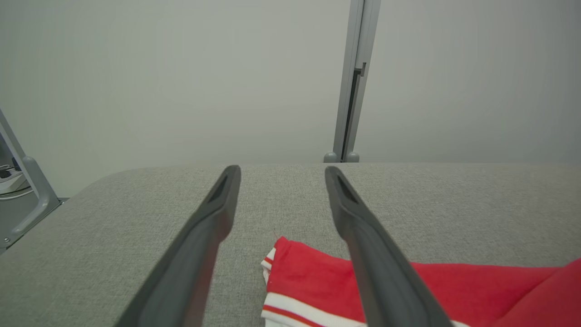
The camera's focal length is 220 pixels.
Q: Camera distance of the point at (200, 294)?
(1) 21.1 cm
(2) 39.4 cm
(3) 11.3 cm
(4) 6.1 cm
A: (4)
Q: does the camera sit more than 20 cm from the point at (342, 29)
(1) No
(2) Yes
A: (2)
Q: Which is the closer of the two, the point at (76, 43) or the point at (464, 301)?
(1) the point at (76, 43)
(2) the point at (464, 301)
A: (2)
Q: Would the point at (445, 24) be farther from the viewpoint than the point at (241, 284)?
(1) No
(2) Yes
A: (2)
